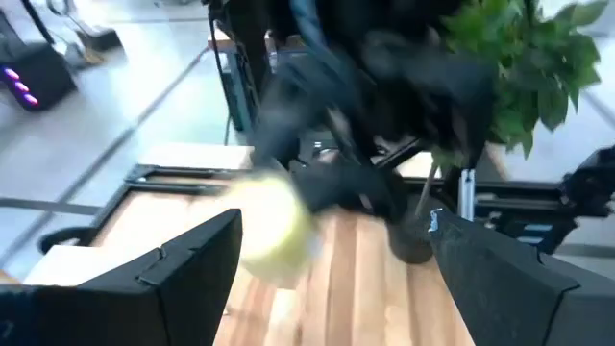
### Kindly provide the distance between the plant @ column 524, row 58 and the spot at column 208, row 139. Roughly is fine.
233 centimetres

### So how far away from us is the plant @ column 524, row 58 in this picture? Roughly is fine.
27 centimetres

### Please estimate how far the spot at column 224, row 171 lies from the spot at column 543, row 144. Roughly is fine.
217 centimetres

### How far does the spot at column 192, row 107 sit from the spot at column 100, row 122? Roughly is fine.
80 centimetres

